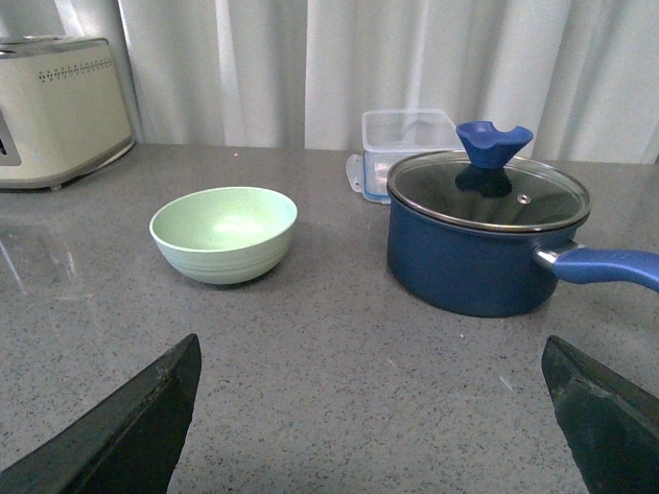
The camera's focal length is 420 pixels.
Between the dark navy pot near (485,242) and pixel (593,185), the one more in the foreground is the dark navy pot near (485,242).
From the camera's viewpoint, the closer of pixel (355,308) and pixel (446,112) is pixel (355,308).
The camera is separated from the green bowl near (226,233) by 44 cm.
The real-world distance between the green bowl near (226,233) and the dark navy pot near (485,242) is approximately 26 cm.
